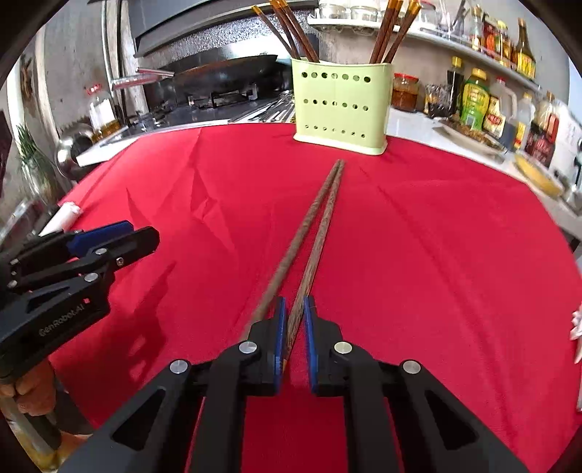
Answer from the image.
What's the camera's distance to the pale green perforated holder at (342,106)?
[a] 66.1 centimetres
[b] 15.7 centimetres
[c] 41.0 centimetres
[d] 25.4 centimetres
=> [d] 25.4 centimetres
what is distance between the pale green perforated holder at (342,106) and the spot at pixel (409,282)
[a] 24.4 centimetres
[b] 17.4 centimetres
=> [a] 24.4 centimetres
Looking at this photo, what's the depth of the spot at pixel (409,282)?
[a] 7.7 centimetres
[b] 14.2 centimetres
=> [b] 14.2 centimetres
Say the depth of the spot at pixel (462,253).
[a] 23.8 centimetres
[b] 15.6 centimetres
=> [b] 15.6 centimetres
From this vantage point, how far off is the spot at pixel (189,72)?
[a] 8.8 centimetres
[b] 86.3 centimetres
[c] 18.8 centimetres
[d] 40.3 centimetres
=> [d] 40.3 centimetres
